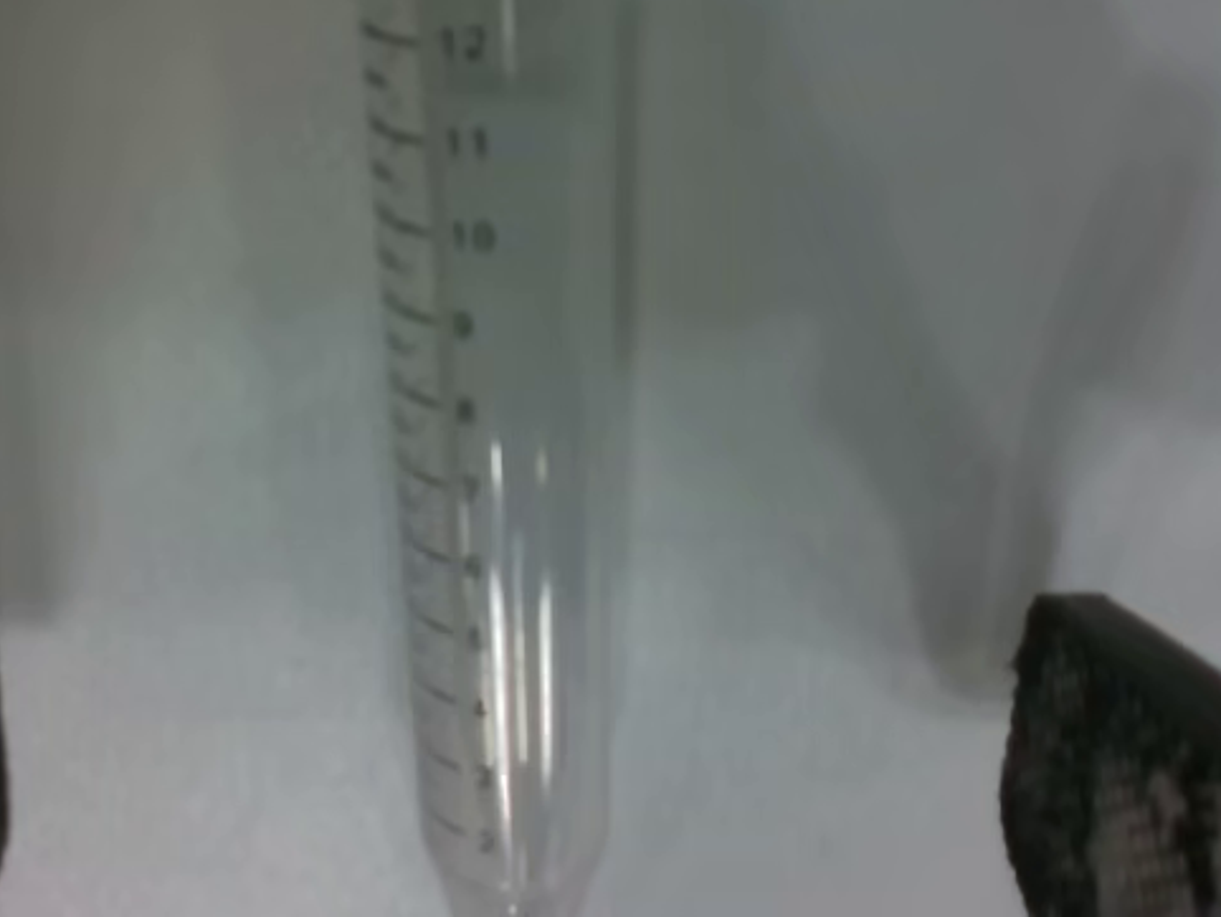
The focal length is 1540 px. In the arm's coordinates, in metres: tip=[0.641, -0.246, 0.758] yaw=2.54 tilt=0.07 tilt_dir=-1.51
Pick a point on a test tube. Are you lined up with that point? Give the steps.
Test tube: pixel (492, 335)
Where the gripper would land: (490, 639)
Offset right in the picture ≈ -0.001 m
Offset up in the picture ≈ 0.027 m
Picture right, in the arm's axes = (cos(yaw), sin(yaw)) = (cos(2.54), sin(2.54)) = (-0.824, 0.566)
Picture up, in the arm's axes = (-sin(yaw), cos(yaw)) = (-0.566, -0.824)
Move = offset right * picture right + offset up * picture up = -0.001 * (-0.824, 0.566) + 0.027 * (-0.566, -0.824) = (-0.014, -0.023) m
Goal = tip + move = (0.641, -0.246) + (-0.014, -0.023) = (0.627, -0.269) m
Distance to move = sqrt((-0.014)^2 + (-0.023)^2) = 0.027 m
Lined up (within 0.02 m)? 0.027 >= 0.02, so no
